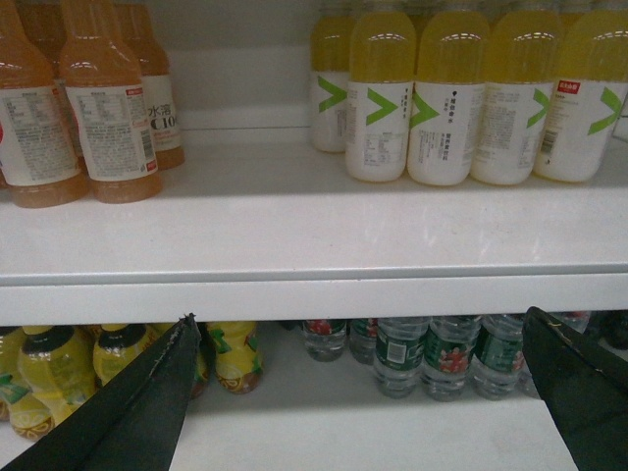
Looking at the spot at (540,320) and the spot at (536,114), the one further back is the spot at (536,114).
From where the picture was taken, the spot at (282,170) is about forty-six centimetres away.
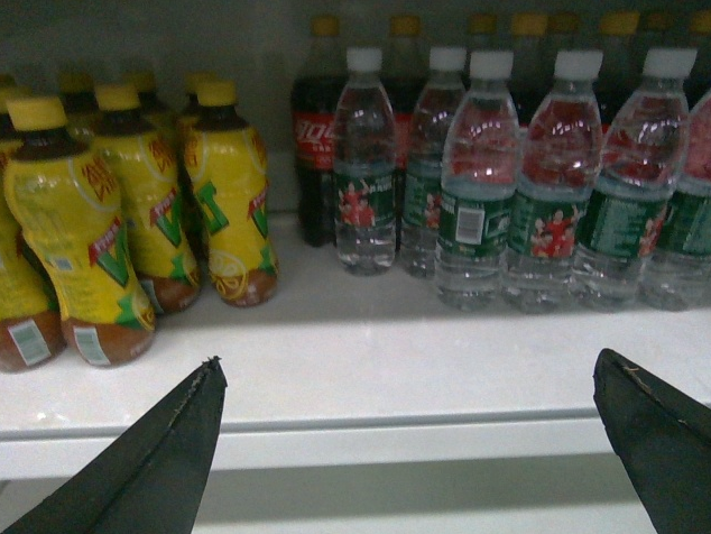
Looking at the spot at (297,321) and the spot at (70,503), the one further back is the spot at (297,321).
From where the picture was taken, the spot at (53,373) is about thirty-seven centimetres away.
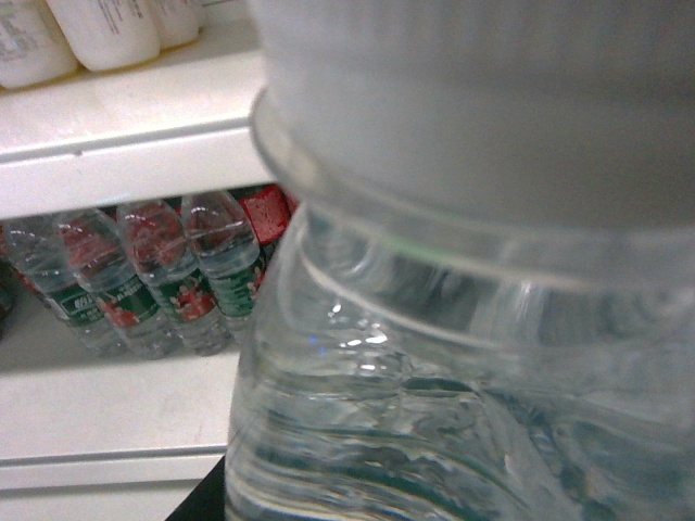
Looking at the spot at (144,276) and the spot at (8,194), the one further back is the spot at (144,276).
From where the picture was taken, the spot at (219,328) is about forty-eight centimetres away.
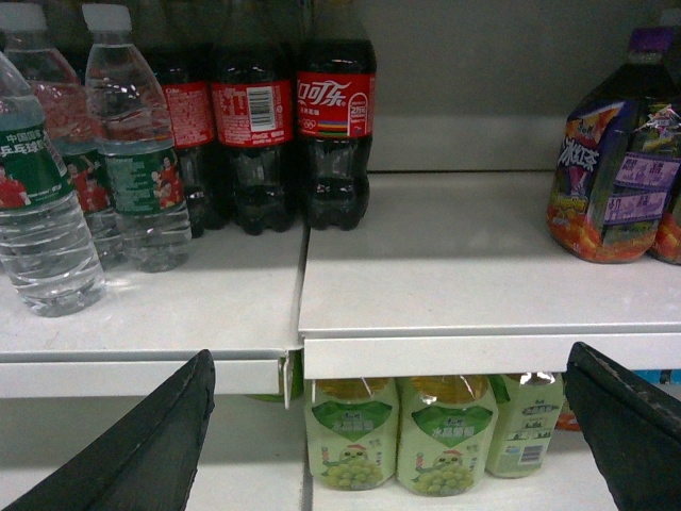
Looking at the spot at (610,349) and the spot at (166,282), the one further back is the spot at (166,282).
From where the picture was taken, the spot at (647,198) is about thirty-seven centimetres away.
